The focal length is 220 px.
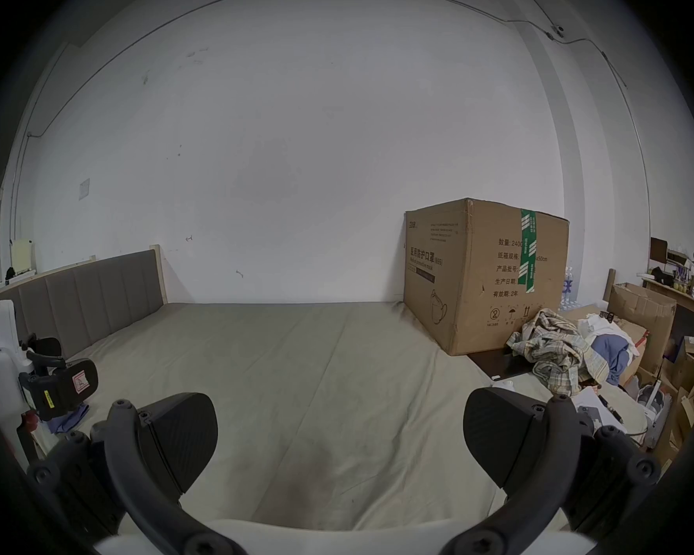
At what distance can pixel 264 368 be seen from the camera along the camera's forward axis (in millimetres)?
592

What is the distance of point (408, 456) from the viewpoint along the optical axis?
1.022 feet

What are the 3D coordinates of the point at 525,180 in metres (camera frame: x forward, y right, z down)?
(1.102, 1.207, -0.663)

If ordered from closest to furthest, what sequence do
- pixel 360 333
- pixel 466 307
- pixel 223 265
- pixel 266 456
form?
pixel 266 456 < pixel 466 307 < pixel 360 333 < pixel 223 265

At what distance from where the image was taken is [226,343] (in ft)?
2.37

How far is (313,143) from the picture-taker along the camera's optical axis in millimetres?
1040

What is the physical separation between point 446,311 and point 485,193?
0.90 metres

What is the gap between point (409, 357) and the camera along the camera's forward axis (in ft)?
2.16

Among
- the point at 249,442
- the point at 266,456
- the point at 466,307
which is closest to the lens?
the point at 266,456

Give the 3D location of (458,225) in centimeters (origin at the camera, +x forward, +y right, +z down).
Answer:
(61.9, 34.2, -16.1)

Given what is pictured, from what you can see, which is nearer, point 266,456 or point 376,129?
point 266,456

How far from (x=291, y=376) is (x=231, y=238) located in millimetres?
899

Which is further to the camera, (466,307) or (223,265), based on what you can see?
(223,265)

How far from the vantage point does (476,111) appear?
1.00m

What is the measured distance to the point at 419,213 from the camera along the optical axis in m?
0.96

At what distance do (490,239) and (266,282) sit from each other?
108.0 cm

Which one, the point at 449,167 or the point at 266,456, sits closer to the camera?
the point at 266,456

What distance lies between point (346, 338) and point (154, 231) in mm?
1387

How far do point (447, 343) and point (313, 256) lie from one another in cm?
78.6

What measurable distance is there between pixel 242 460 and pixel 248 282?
102.0 centimetres

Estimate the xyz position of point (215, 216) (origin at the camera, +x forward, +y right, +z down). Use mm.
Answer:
(1096, -745, -350)

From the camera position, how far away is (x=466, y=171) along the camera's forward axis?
1092mm

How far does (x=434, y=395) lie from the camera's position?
47.5 cm
